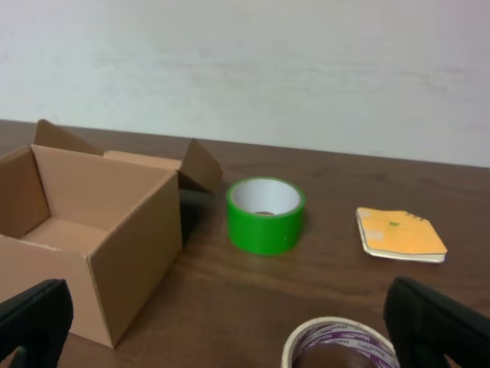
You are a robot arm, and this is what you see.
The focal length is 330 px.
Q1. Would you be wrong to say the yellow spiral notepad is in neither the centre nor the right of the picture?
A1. Yes.

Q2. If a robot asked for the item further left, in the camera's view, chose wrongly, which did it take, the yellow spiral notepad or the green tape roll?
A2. The yellow spiral notepad.

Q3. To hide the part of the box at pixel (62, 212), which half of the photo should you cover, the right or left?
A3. Left.

